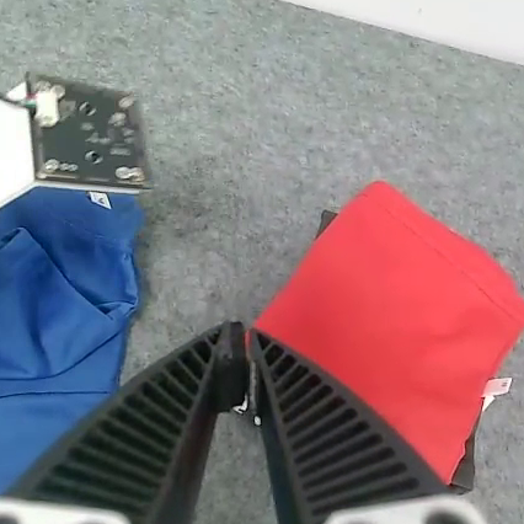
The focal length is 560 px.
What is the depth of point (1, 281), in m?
0.33
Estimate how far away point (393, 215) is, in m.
0.38
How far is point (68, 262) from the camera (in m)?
0.34
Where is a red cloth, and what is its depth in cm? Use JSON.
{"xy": [393, 303], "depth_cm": 35.0}
